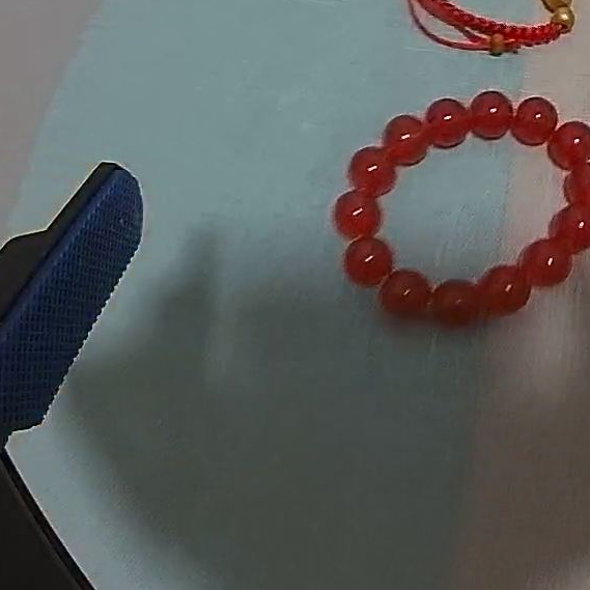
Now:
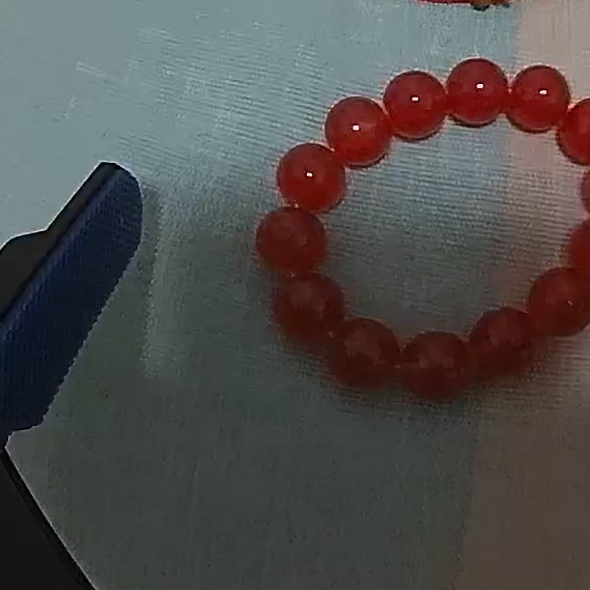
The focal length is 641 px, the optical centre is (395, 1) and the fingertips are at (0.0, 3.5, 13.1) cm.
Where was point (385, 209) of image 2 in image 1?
[423, 195]
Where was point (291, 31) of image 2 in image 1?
[357, 66]
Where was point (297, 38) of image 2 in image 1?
[361, 71]
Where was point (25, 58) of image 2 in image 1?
[146, 79]
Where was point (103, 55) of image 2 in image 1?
[211, 78]
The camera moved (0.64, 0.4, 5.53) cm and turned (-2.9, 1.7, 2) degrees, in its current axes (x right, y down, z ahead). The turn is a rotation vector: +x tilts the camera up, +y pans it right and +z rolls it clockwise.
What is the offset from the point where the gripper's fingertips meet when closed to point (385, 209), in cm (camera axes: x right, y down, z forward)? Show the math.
Same point in image 1: (423, 195)
Lens distortion: small
Without the rotation = (423, 195) rotated by (2.9, -1.7, -2) degrees = (410, 159)
Parallax in y = 159 − 209 = -50 px
Pixels from centre = 159 − 1 = 158 px
Depth = (focal length × move down − pixels from centre × move ahead) ÷ parallax = (641 × 0.4 − 158 × 5.53) ÷ (-50) = (256.4 − 873.74) ÷ (-50) = -617.34 ÷ (-50) = 12.3 cm
Right of the camera ≈ -0.2 cm
Down from the camera ≈ 4.2 cm
Offset = (right, down, depth) − fingertips = (-0.2, 4.2, 12.3) − (0.0, 3.5, 13.1) = (-0.2, 0.7, -0.8) cm
Is that point where the fingertips would close? yes
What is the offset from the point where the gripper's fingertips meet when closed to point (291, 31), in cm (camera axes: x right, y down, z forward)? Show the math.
Same point in image 1: (357, 66)
Lens distortion: small
Without the rotation = (357, 66) rotated by (2.9, -1.7, -2) degrees = (340, 35)
Parallax in x = 340 − 291 = 49 px
Pixels from centre = 340 − 395 = -55 px
Depth = (focal length × move right − pixels from centre × move ahead) ÷ parallax = (641 × 0.64 − (-55) × 5.53) ÷ 49 = (410.24 − (-304.15)) ÷ 49 = 714.39 ÷ 49 = 14.6 cm
Right of the camera = (x − centre x) × depth ÷ focal length = (291 − 395) × 14.6 ÷ 641 = -2.4 cm
Down from the camera = (y − centre y) × depth ÷ focal length = (31 − 1) × 14.6 ÷ 641 = 0.7 cm
Offset = (right, down, depth) − fingertips = (-2.4, 0.7, 14.6) − (0.0, 3.5, 13.1) = (-2.4, -2.8, 1.5) cm
Is that point where the fingertips would close? no
